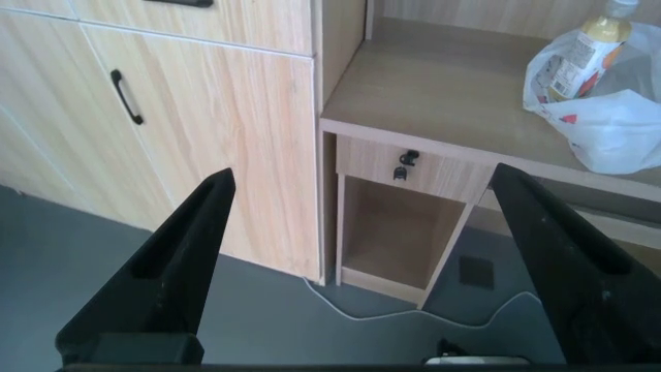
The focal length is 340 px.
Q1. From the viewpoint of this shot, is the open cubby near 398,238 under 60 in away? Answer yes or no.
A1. yes

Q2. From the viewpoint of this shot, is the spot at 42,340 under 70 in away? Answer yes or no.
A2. yes

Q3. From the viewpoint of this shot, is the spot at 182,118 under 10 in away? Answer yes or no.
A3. no

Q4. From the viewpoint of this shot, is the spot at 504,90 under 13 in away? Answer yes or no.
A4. no

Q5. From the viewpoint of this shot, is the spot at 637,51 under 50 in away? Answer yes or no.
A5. yes

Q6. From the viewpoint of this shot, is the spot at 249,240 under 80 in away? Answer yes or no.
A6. yes

